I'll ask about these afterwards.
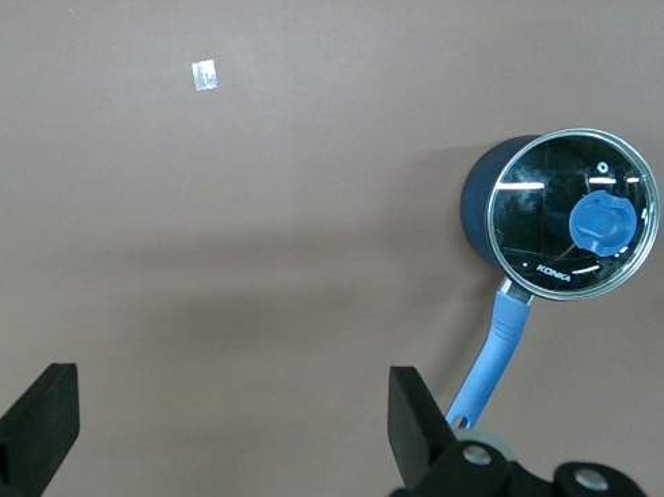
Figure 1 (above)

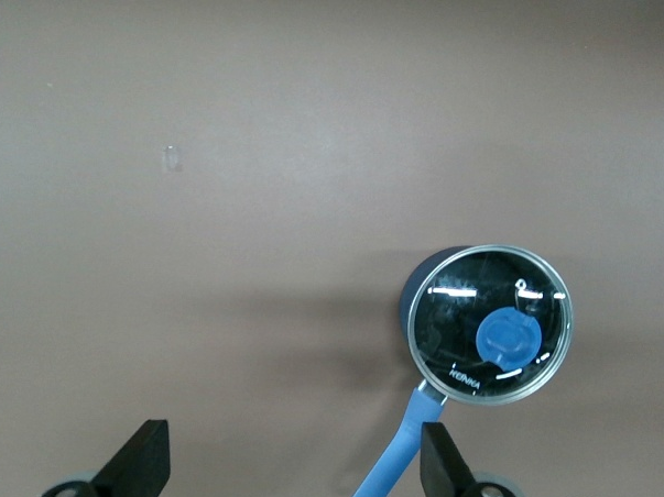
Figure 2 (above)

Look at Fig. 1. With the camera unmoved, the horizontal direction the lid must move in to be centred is left.
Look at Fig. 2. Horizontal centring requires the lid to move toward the left.
